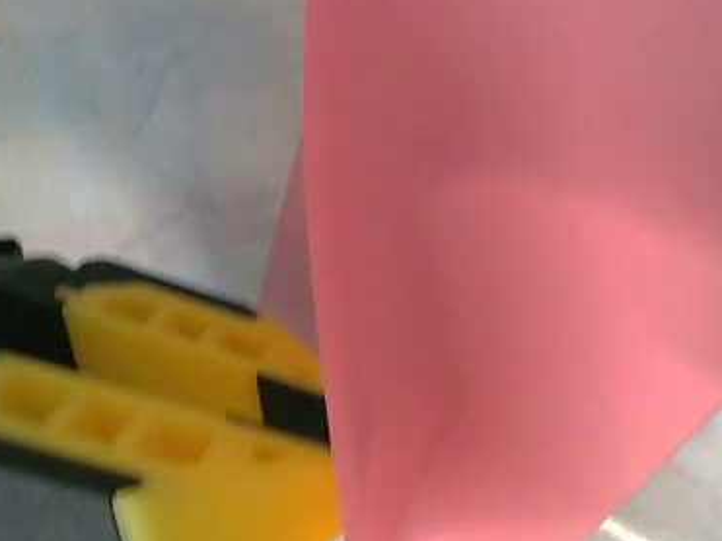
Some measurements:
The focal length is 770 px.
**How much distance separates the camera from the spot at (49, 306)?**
14.9 cm

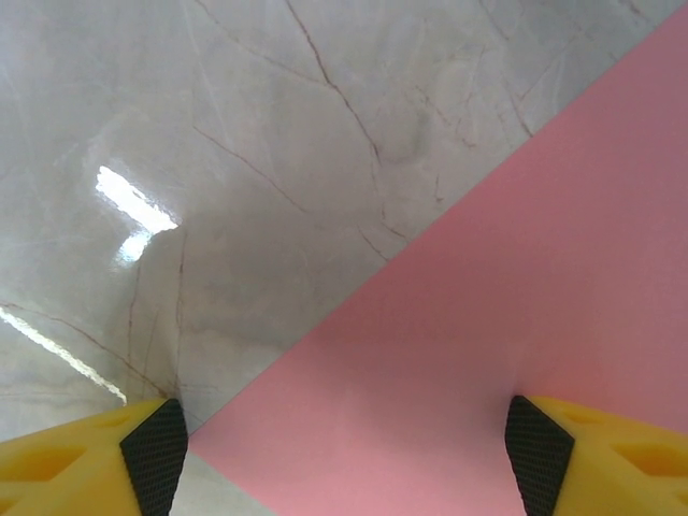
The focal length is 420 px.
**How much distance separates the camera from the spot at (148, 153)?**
7.3 cm

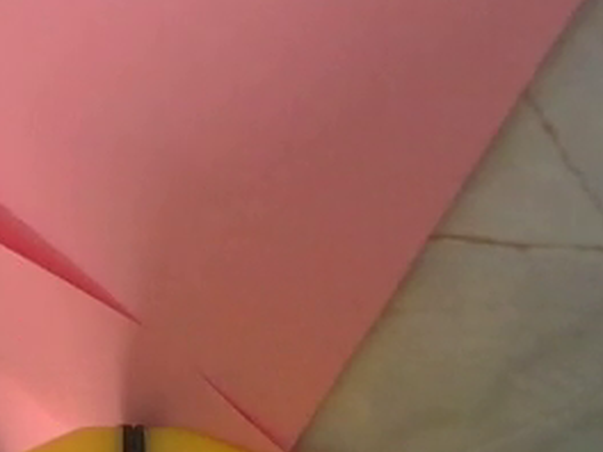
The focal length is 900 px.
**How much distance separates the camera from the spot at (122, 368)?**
9.0 cm

